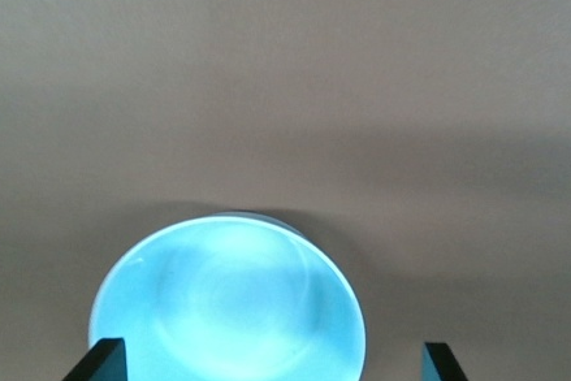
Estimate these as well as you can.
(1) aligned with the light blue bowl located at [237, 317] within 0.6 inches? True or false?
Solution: False.
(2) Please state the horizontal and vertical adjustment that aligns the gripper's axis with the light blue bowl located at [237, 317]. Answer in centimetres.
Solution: 2.7 centimetres left, 2.9 centimetres down.
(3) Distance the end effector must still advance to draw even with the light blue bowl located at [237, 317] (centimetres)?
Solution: About 9.6 centimetres.
